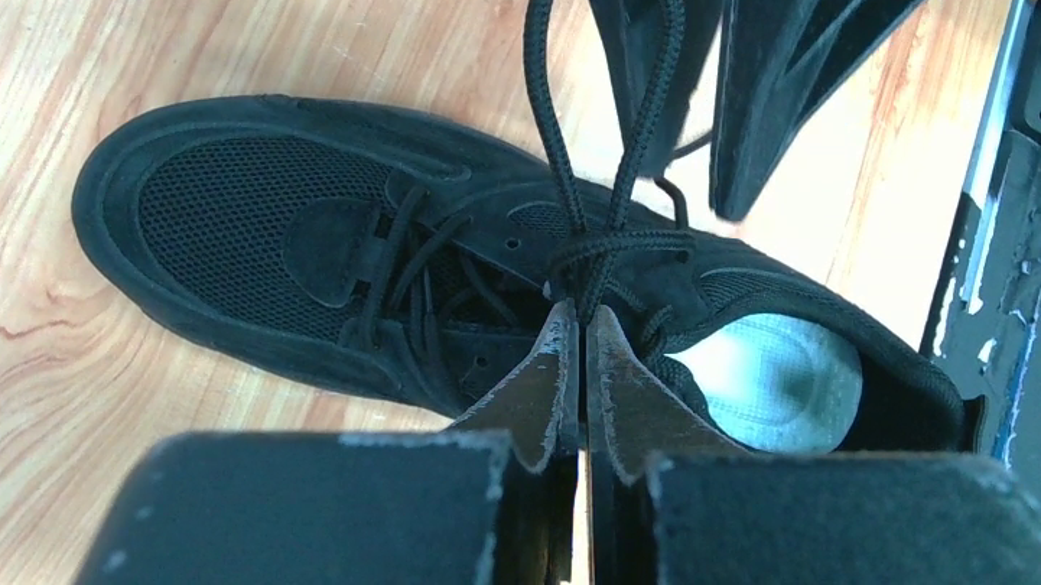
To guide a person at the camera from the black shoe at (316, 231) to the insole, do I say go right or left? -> Right
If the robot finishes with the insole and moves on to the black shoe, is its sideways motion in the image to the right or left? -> Left
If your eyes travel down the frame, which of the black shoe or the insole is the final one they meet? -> The insole
